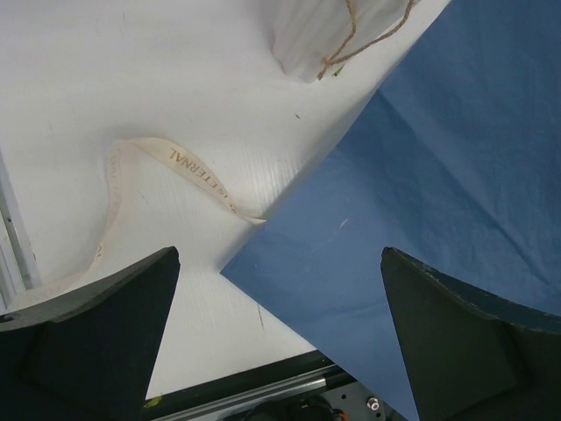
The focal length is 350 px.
fingertip plane to the ribbon @ x=197, y=175 ... 174 mm.
end effector lateral offset to the ribbon @ x=197, y=175 ... 85 mm to the left.
